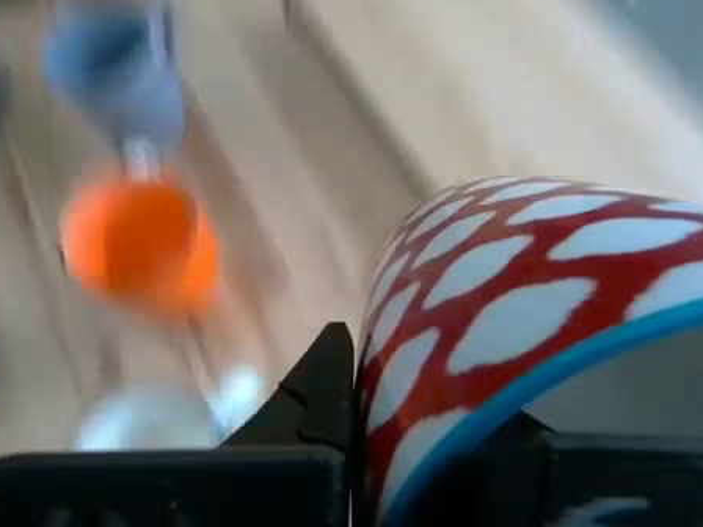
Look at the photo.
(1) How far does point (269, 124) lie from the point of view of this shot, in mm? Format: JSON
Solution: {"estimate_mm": 467}
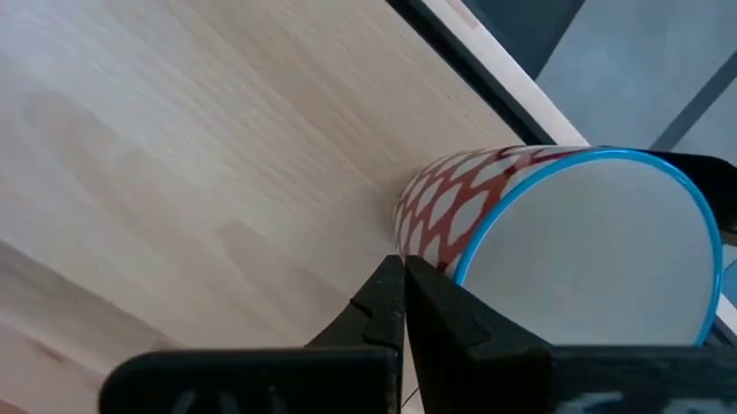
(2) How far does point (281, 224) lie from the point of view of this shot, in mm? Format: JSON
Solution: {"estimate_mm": 187}
